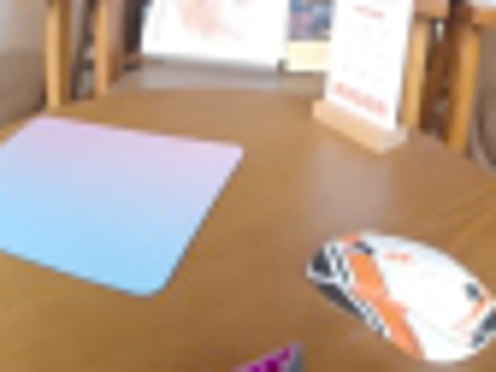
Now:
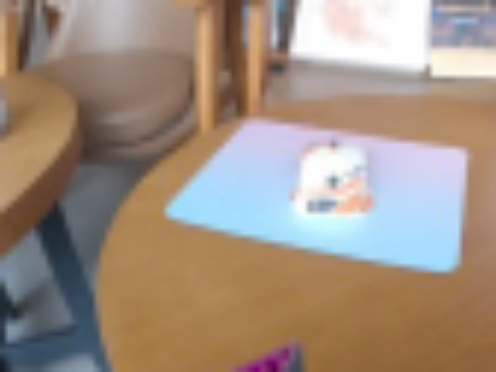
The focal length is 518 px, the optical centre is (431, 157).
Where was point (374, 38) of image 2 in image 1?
[229, 32]
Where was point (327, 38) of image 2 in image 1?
[181, 33]
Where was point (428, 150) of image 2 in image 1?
[196, 147]
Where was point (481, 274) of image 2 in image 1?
[191, 297]
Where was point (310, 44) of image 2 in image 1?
[162, 39]
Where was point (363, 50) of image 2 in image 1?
[217, 44]
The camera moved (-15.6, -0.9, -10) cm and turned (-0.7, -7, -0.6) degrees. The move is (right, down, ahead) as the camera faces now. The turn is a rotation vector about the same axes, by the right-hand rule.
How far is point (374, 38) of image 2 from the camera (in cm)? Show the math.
In image 1: (229, 32)
Lens distortion: too large to triangulate
Depth ≈ 108.8 cm
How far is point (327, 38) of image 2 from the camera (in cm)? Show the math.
In image 1: (181, 33)
Lens distortion: too large to triangulate
Depth ≈ 107.2 cm
